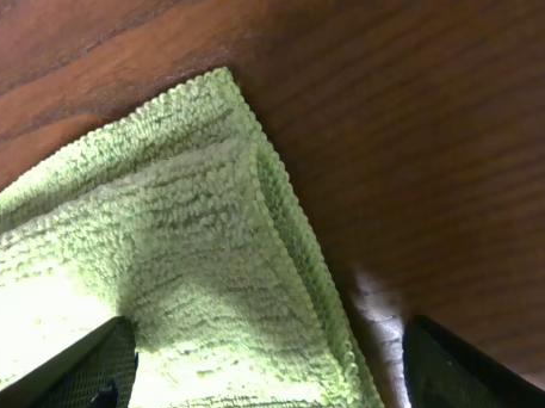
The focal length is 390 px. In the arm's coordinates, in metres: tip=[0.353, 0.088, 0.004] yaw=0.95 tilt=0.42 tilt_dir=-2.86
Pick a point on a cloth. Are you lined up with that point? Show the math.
Cloth: pixel (147, 229)
Spot straight below the gripper: (270, 337)
Gap right in the picture ≈ -0.032 m
Gap up in the picture ≈ 0.026 m
Picture right, in the arm's axes = (cos(yaw), sin(yaw)) = (cos(0.95), sin(0.95)) = (0.582, 0.813)
Picture up, in the arm's axes = (-sin(yaw), cos(yaw)) = (-0.813, 0.582)
Move = gap right × picture right + gap up × picture up = -0.032 × (0.582, 0.813) + 0.026 × (-0.813, 0.582) = (-0.040, -0.011) m
Goal = tip + move = (0.353, 0.088) + (-0.040, -0.011) = (0.313, 0.077) m
Distance to move = √((-0.040)² + (-0.011)²) = 0.041 m
Lined up (within 0.02 m)? 0.041 ≥ 0.02, so no
